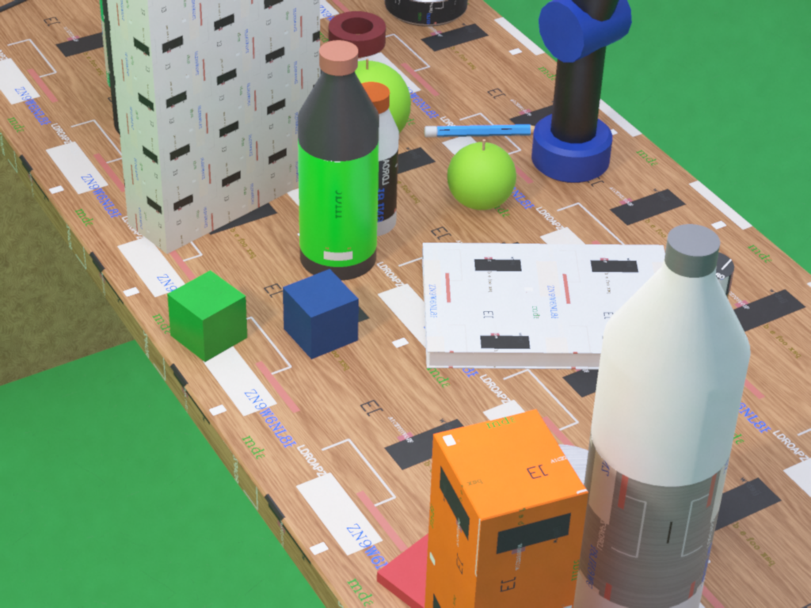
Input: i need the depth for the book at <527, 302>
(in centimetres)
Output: Around 142 centimeters.
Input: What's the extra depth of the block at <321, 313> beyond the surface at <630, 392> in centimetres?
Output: Close to 32 centimeters.
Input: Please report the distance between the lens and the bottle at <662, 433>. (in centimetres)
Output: Depth: 105 centimeters.
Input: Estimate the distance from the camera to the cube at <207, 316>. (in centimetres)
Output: It's about 136 centimeters away.
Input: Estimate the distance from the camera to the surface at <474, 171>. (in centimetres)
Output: Maybe 151 centimeters.
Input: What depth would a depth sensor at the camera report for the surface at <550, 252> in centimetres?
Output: 147 centimeters from the camera.
